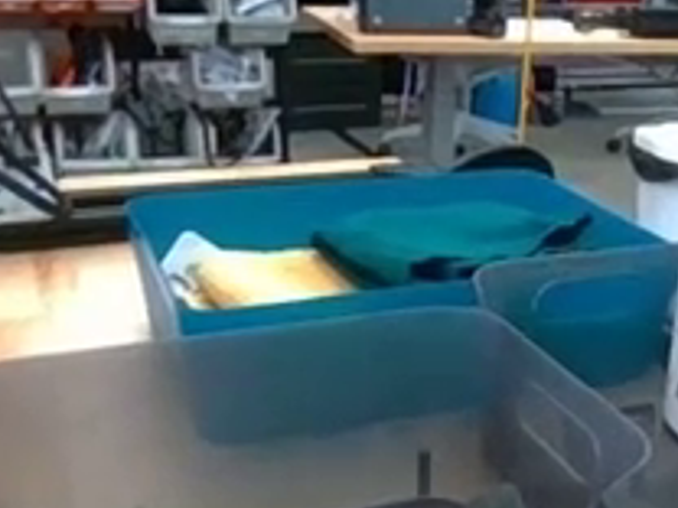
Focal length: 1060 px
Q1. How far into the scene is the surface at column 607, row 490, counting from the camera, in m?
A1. Approx. 0.299 meters.

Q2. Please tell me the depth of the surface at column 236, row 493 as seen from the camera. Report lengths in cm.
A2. Approx. 39.7 centimeters.

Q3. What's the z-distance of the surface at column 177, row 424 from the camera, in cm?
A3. Approx. 38.2 centimeters.

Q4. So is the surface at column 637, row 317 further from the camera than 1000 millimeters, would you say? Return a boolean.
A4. False

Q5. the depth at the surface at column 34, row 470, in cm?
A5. Approx. 36.8 centimeters.

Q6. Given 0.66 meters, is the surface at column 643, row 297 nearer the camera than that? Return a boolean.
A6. True

